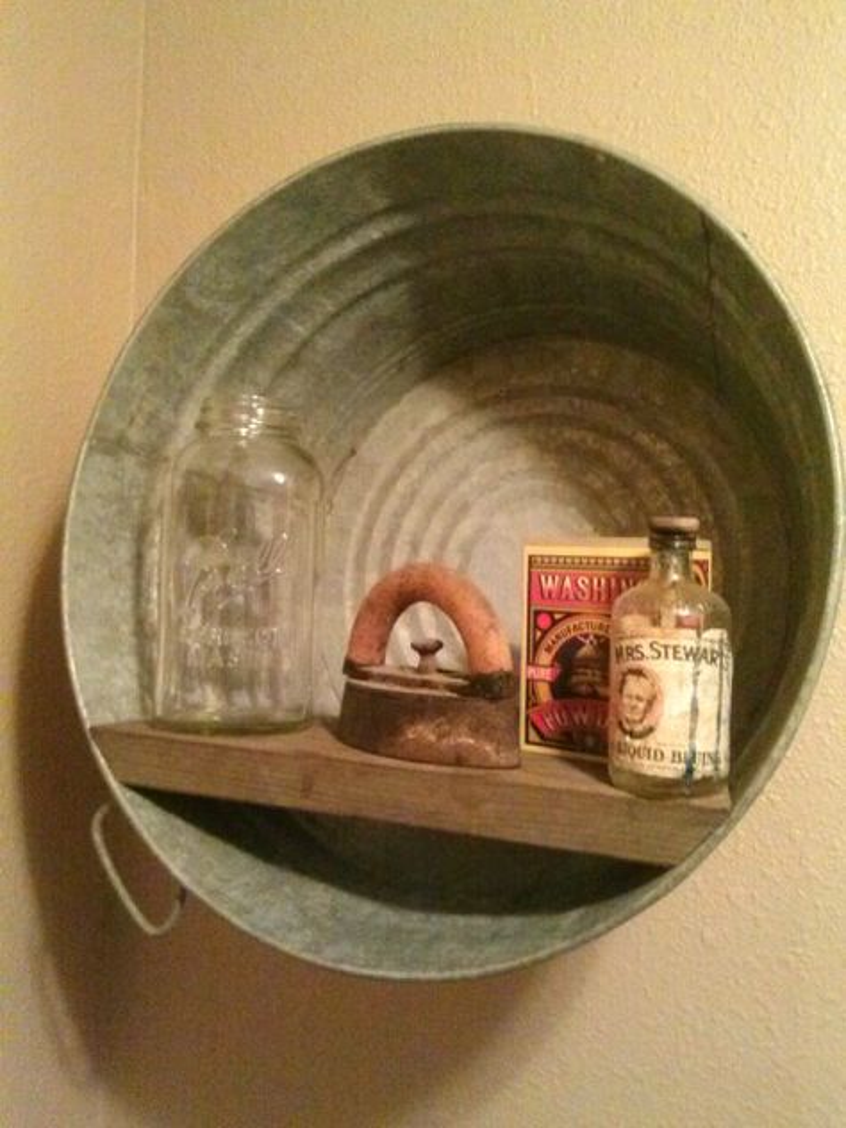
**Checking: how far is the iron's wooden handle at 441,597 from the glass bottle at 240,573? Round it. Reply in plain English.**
The iron's wooden handle at 441,597 and the glass bottle at 240,573 are 9 in apart.

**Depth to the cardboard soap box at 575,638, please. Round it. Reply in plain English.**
From the viewpoint of this photo, the cardboard soap box at 575,638 is 36 in away.

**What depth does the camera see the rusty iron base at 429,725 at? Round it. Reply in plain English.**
The rusty iron base at 429,725 appears at a camera distance of 34 in.

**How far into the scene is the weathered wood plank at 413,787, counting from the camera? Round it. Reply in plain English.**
The camera is separated from the weathered wood plank at 413,787 by 33 in.

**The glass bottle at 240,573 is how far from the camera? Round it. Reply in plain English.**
In camera coordinates, the glass bottle at 240,573 has a depth of 42 in.

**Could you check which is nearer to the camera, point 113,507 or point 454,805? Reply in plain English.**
Of point 113,507 and point 454,805, the shallower in depth is point 454,805.

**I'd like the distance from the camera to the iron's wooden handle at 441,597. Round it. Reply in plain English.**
Looking through the camera, the iron's wooden handle at 441,597 is about 35 in away.

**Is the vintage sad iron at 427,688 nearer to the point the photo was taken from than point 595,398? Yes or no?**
Yes

